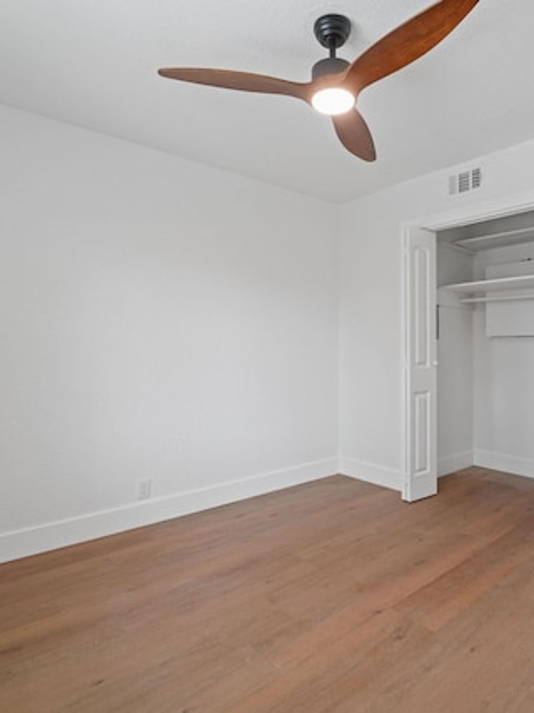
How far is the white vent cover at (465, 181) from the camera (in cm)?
353.5
